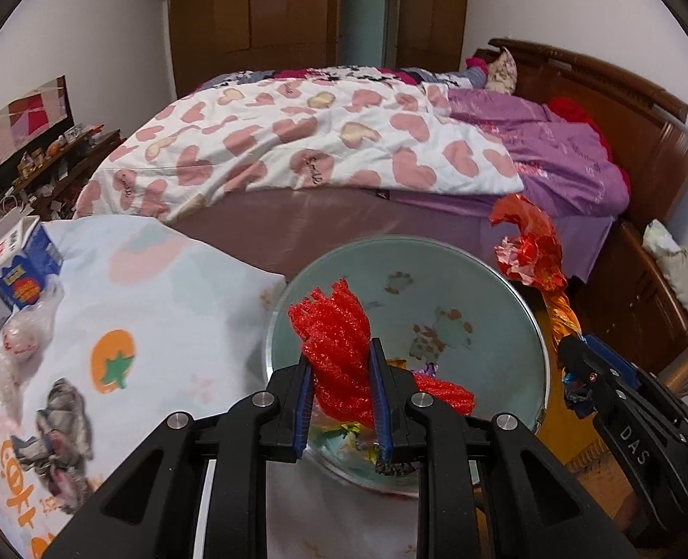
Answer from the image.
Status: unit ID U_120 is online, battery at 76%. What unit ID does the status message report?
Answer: The status message reports unit ID U_120.
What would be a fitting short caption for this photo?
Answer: Gripper tidying wrappers in a bedroom
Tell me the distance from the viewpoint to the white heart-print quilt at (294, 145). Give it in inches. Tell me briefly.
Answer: It's roughly 24.4 in from the lens.
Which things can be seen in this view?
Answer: A bed with a quilt and purple bedding, a table with a printed cloth, a round bin, crumpled wrappers, a blue box and black gripper arms are in view.
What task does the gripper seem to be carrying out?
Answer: It seems to be handling crumpled, shiny wrappers at a round bin beside the bed.
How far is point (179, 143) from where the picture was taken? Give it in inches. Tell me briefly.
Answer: Around 24.1 in.
